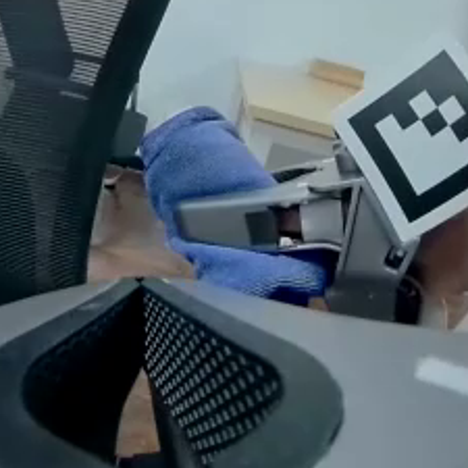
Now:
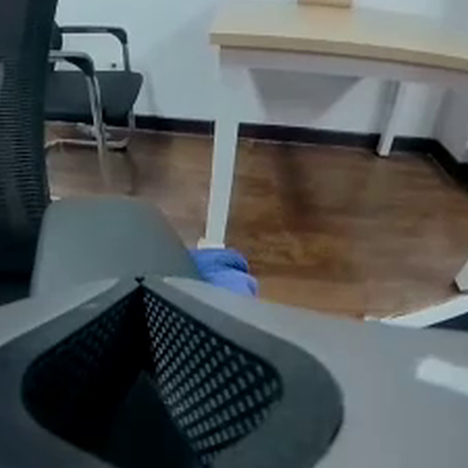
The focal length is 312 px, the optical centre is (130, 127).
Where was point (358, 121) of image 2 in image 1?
hidden
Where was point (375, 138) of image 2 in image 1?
hidden
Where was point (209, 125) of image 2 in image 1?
hidden
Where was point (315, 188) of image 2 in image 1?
hidden
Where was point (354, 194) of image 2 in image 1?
hidden
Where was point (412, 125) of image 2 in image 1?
hidden
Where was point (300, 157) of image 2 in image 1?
hidden
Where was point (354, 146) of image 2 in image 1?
hidden
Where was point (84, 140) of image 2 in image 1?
hidden
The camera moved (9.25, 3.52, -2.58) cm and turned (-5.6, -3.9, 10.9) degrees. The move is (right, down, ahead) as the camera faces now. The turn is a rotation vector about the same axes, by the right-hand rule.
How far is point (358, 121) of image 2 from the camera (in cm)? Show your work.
Match in image 1: hidden, so can't triangulate
Estimated depth ~ 145.8 cm
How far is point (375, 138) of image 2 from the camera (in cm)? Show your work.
Match in image 1: hidden, so can't triangulate
Estimated depth ~ 145.8 cm
